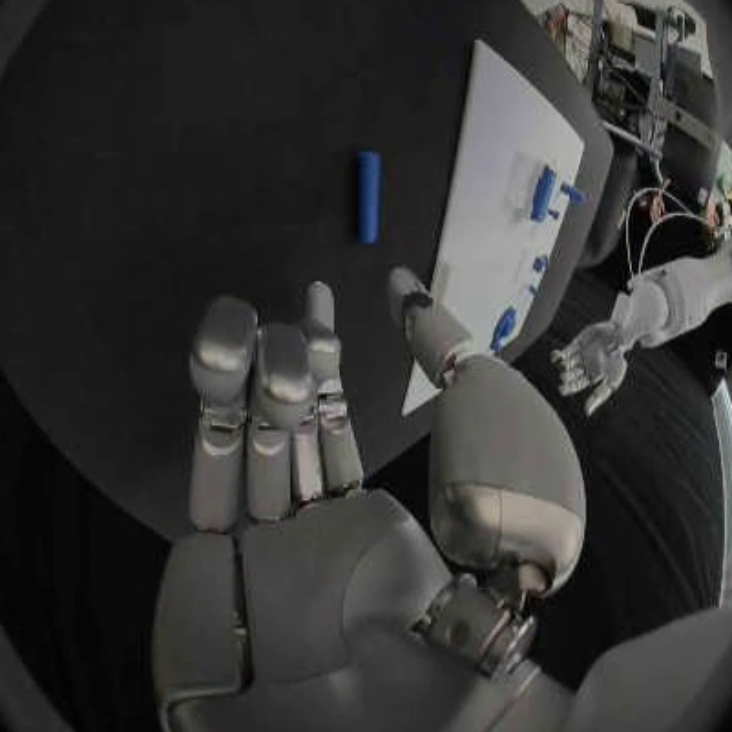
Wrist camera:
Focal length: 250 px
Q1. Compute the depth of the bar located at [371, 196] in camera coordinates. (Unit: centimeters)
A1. 14.6

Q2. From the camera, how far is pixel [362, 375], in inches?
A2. 10.9

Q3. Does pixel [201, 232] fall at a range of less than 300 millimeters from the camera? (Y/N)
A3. Y

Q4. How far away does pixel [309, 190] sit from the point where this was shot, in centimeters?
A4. 14.0

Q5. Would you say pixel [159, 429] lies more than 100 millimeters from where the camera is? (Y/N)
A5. Y

